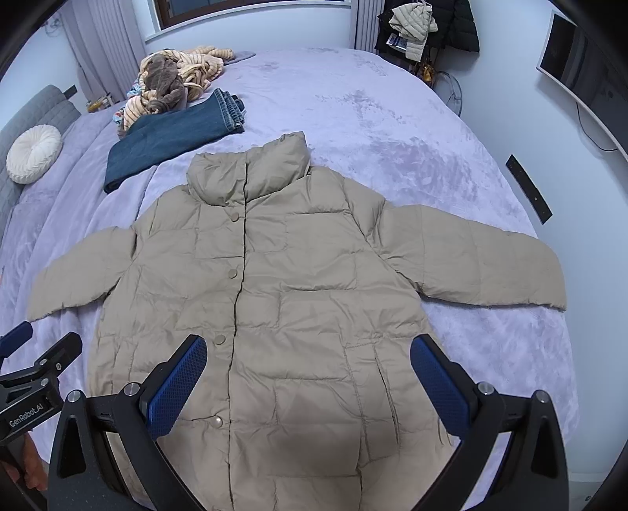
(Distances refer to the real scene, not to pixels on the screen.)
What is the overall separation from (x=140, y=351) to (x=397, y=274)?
0.383 meters

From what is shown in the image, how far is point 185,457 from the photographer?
0.194 metres

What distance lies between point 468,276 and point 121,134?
3.342ft

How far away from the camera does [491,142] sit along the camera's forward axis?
100.9 centimetres

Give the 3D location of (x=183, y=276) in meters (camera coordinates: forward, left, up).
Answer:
(0.338, 0.191, -0.013)

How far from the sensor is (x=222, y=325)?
28.8cm

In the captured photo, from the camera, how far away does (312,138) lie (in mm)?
490

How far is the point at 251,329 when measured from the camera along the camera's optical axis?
0.286 metres

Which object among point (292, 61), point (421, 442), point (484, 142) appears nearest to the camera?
point (421, 442)

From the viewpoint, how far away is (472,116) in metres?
1.094

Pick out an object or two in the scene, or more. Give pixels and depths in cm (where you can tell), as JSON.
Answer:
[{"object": "dark strip", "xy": [527, 188]}, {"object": "lilac bed", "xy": [373, 117], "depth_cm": 55.3}]

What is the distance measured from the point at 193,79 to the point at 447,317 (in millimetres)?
1028

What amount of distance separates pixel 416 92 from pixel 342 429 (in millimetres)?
936

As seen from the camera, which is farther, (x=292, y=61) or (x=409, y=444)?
(x=292, y=61)

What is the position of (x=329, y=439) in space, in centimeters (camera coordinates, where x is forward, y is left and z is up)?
(21.6, -2.4, -19.0)

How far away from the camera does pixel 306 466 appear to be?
202 millimetres

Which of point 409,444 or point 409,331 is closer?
point 409,444

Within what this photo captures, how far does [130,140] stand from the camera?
0.501 meters
